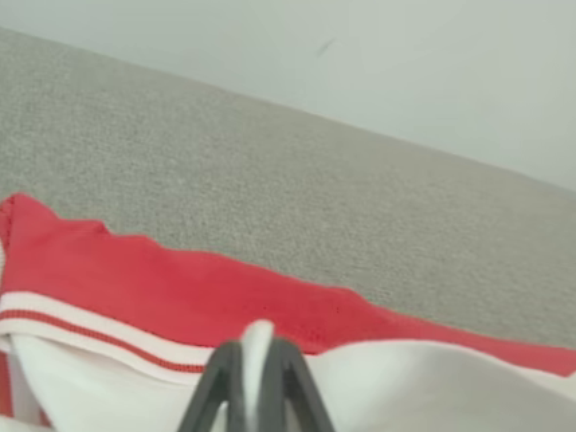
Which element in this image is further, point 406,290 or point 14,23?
point 14,23

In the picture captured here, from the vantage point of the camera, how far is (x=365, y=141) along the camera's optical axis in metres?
0.433

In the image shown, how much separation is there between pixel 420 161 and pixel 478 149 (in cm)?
27.1

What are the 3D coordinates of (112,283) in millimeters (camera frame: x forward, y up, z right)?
(189, -20, -51)

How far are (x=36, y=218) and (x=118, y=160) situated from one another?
79mm

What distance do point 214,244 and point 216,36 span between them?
354 millimetres

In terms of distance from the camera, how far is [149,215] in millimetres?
252

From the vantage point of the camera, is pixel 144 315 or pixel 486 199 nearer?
pixel 144 315

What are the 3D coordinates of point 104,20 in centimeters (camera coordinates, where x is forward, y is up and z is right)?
(53.9, 14.9, -14.3)

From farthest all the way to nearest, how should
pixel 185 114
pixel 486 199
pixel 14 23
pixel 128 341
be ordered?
pixel 14 23
pixel 486 199
pixel 185 114
pixel 128 341

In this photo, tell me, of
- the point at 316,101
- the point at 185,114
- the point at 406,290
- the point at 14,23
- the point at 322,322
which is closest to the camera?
the point at 322,322

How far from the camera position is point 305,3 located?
0.574m

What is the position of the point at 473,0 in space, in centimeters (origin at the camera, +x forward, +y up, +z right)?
(61.0, 17.8, 15.6)

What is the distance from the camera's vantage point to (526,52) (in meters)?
0.651

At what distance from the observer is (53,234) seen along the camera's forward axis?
198mm

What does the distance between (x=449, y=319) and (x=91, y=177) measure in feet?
0.515

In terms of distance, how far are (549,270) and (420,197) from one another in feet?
0.267

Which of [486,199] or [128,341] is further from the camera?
[486,199]

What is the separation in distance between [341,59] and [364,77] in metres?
0.028

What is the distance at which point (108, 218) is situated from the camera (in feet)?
0.787

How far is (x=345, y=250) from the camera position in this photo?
29.1cm

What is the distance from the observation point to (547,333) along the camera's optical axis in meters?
0.310

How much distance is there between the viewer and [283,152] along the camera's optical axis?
14.02 inches
